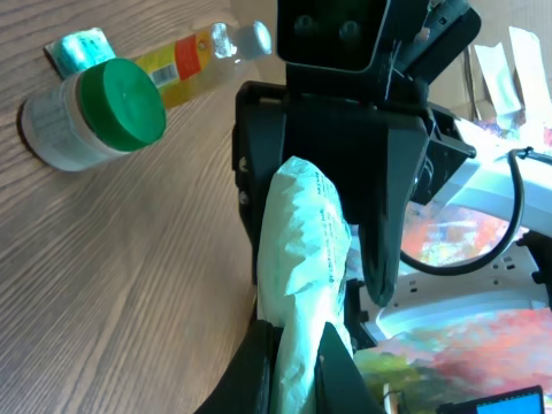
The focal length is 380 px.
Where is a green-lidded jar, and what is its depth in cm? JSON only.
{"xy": [97, 120], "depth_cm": 25.8}
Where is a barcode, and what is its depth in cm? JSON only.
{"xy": [163, 75], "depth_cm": 36.0}
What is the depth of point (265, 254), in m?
0.107
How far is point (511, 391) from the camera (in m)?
1.250
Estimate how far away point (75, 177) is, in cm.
31.0
